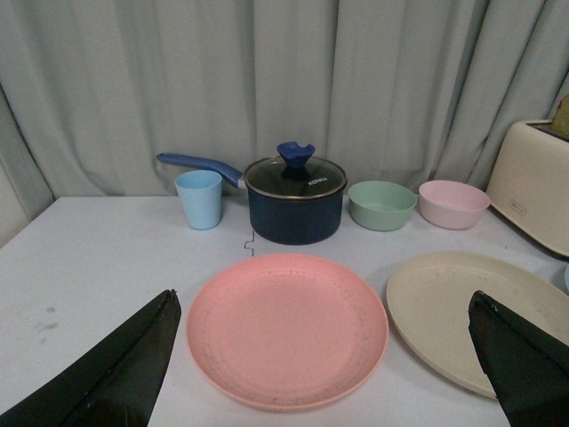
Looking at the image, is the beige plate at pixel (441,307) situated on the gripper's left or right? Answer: right
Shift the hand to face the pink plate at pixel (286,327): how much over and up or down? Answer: left by 0.2 inches and down by 10.0 inches
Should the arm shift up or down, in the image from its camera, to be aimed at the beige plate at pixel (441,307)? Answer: down
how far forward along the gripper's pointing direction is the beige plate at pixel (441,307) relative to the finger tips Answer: 9.9 inches
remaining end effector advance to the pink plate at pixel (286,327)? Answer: 8.8 inches
